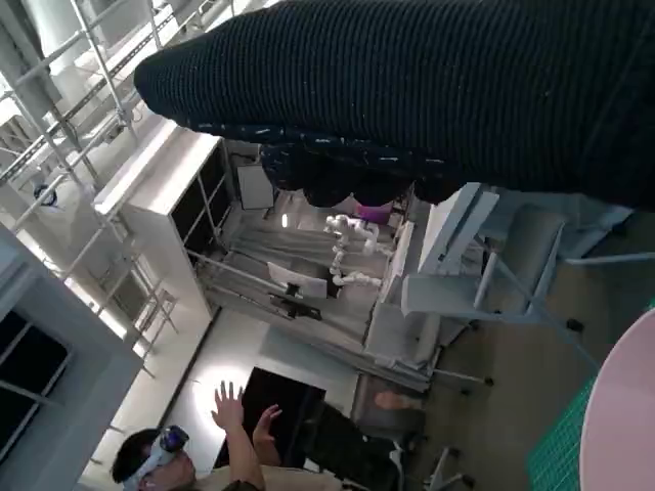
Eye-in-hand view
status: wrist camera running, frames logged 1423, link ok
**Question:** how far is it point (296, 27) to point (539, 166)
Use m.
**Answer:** 0.053

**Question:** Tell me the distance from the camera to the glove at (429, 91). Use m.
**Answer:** 0.074

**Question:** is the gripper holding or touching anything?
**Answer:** no, it doesn't look like it's holding or touching anything that can be seen.

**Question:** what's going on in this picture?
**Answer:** it's a tilted view of a lab-like room with chairs, metal framing and white robot arms, a person in a headset raising their hands, and a dark ribbed shape across the top.

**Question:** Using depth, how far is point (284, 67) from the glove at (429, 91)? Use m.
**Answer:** 0.029

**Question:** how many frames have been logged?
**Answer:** 1423 frames have been logged.

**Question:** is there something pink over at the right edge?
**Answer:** yes, there's a pink rounded object partly in view there.

